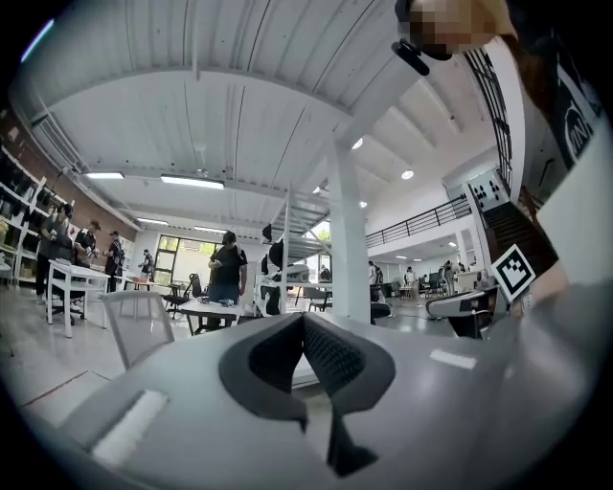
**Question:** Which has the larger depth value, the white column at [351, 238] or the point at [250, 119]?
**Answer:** The point at [250, 119] is farther.

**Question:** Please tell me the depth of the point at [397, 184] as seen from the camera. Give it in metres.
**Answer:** About 6.586 metres.

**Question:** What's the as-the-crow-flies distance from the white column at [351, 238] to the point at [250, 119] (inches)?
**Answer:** Somewhere around 76.1 inches.

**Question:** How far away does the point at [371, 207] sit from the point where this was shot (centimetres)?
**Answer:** Around 808.1 centimetres.

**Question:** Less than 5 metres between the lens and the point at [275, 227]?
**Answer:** Yep.

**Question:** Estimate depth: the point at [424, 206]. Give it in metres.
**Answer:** The depth is 5.415 metres.

